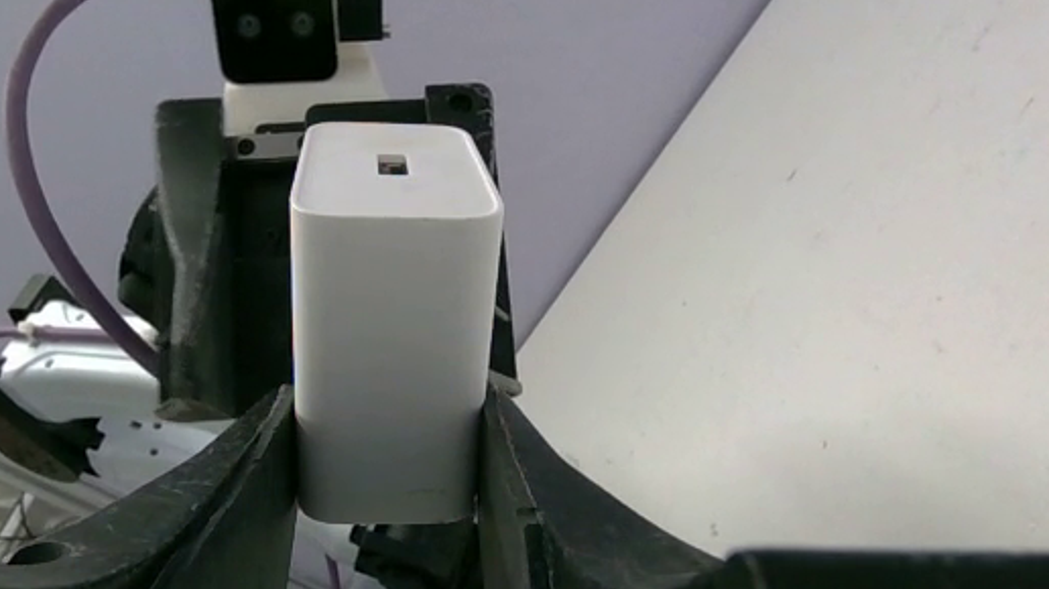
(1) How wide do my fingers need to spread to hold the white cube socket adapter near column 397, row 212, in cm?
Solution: 3 centimeters
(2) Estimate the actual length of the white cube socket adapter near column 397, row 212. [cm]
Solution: 7 centimeters or so.
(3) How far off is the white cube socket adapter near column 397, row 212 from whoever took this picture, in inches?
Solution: The depth is 4 inches.
